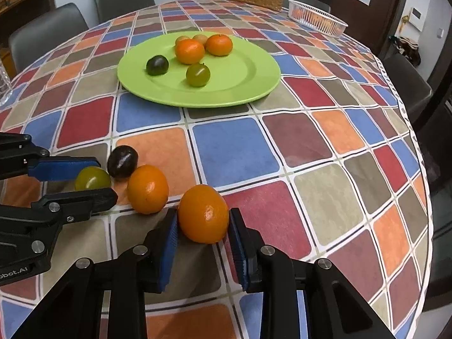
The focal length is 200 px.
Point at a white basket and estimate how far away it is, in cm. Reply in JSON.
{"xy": [306, 14], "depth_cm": 50.0}
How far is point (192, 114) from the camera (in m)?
0.20
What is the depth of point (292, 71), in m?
0.28
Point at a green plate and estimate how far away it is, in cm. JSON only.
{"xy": [245, 76], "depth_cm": 24.0}
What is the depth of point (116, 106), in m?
0.20
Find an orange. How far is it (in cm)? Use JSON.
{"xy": [203, 210], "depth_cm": 10.7}
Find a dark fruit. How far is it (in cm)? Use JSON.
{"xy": [122, 163], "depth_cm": 14.0}
